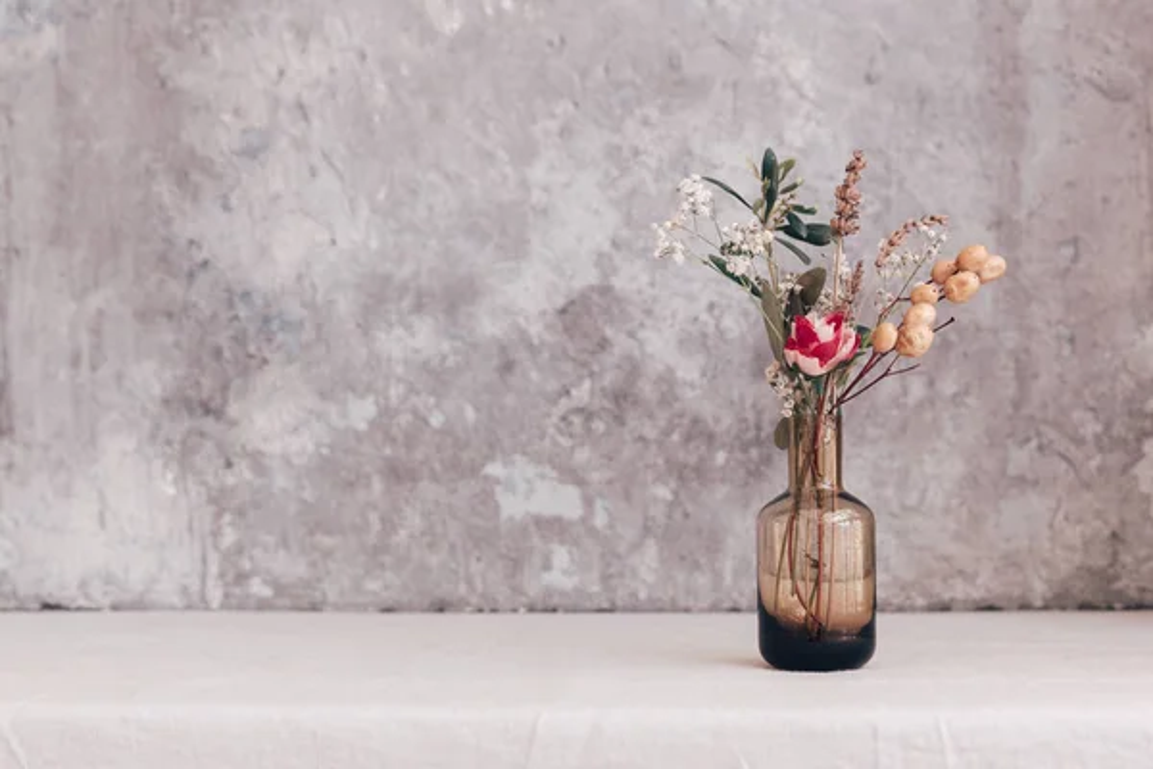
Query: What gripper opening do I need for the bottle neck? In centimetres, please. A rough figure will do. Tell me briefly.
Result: In reality, the bottle neck is 4 cm wide.
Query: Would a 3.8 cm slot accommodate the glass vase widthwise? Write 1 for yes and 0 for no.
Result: 0
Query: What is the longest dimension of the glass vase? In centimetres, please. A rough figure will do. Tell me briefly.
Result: End to end, the glass vase spans about 20 cm.
